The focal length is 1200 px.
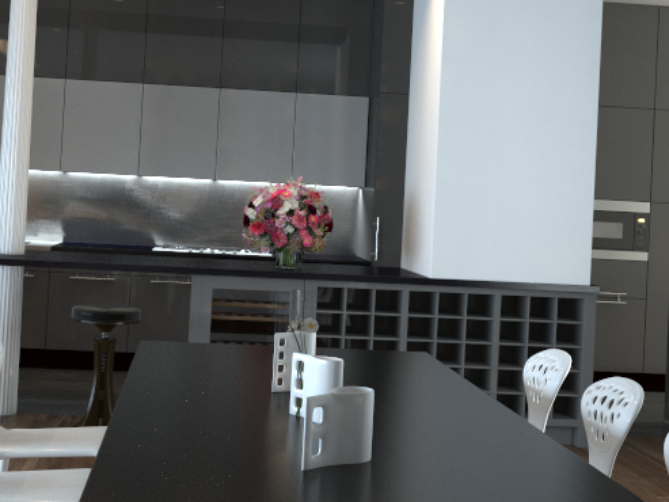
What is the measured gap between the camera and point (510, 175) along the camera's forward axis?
272 inches

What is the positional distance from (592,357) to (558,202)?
920 millimetres

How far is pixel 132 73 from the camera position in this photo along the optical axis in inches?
365

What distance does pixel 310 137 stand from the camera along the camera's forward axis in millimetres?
9448

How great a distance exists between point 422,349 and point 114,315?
1.89m

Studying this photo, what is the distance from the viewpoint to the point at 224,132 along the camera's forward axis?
369 inches

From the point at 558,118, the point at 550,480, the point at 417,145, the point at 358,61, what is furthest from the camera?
the point at 358,61

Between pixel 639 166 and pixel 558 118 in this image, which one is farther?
pixel 639 166

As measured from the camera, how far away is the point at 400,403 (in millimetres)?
3762

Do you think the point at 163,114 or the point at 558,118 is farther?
the point at 163,114

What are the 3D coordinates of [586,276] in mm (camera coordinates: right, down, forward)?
(1452, 140, 6994)

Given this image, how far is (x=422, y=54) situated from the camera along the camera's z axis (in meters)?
7.40

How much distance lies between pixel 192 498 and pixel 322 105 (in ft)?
23.6

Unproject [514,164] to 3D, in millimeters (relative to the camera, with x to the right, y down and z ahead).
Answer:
(1035, -497, 6913)

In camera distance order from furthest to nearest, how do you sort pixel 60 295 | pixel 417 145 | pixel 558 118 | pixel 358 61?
1. pixel 358 61
2. pixel 60 295
3. pixel 417 145
4. pixel 558 118

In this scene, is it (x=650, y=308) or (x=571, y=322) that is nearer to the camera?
(x=571, y=322)

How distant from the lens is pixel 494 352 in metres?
6.99

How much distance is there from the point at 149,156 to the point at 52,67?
1022 mm

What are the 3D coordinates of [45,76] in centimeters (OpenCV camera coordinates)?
(-224, -135, 919)

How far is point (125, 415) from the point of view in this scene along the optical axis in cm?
330

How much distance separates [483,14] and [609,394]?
3.53 m

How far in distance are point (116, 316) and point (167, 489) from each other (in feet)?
13.3

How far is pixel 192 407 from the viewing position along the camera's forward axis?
11.4 feet
